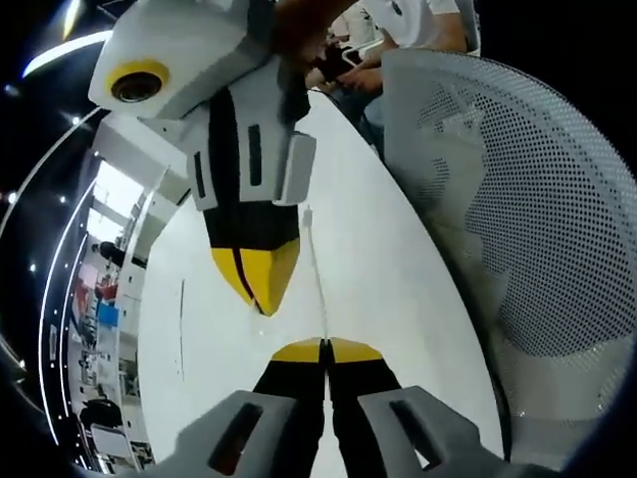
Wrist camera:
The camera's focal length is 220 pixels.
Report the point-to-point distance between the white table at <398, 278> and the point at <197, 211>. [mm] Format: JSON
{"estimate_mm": 684}
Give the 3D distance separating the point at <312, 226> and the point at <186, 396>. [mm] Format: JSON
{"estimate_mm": 504}
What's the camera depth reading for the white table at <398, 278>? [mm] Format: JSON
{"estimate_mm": 223}
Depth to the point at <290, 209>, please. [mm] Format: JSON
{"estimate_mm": 101}
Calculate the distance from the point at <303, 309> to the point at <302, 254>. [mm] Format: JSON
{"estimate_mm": 81}
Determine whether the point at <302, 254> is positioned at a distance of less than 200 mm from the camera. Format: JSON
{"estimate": false}
